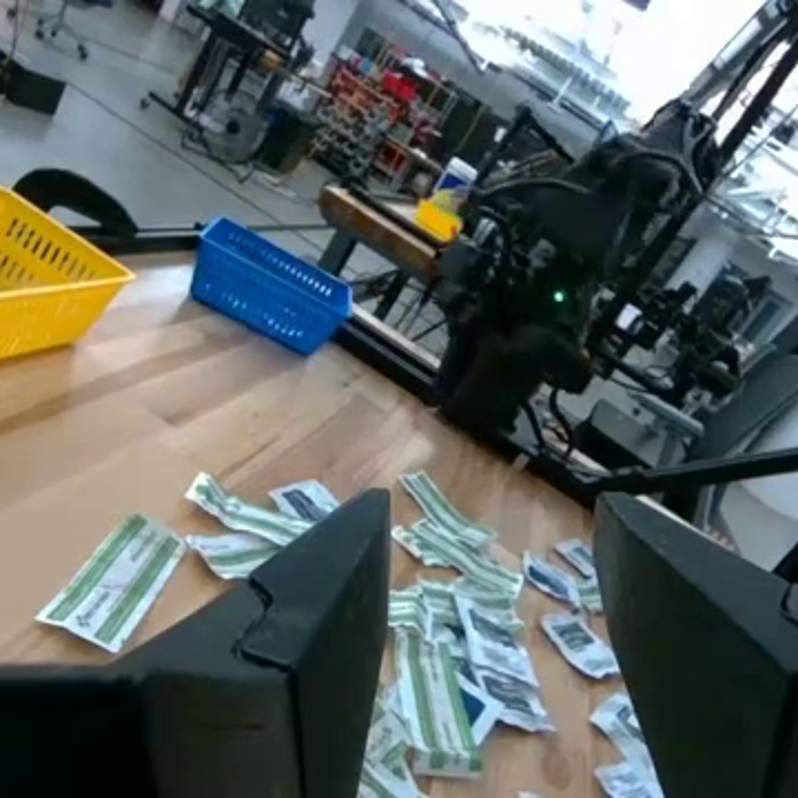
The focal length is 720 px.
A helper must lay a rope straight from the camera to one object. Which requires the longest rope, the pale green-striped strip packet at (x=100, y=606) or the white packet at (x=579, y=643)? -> The white packet.
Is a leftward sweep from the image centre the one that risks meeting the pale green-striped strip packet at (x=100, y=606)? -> Yes.
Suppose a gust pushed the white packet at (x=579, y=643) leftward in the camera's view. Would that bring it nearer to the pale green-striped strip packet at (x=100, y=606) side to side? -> Yes.
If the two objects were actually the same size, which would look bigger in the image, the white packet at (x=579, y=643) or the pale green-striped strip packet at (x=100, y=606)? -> The pale green-striped strip packet.
